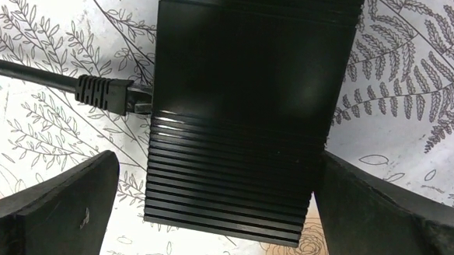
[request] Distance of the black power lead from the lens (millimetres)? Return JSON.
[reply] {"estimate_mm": 133}
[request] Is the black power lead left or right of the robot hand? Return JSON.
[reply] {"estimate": "left"}
